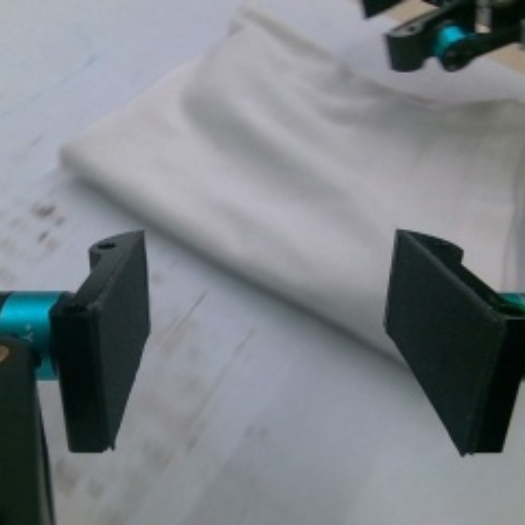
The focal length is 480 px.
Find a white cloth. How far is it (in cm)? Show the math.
Position in the image: (270, 156)
Endpoints: (119, 111), (511, 245)
Size in pixels = √((511 − 119)² + (245 − 111)²) = 414 px
Physical size ≈ 19.6 cm
Depth = focal length × physical size / size in pixels = 480 × 19.6 / 414 = 22.7 cm
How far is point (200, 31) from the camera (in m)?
0.32
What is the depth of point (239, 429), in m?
0.15
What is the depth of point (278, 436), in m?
0.16
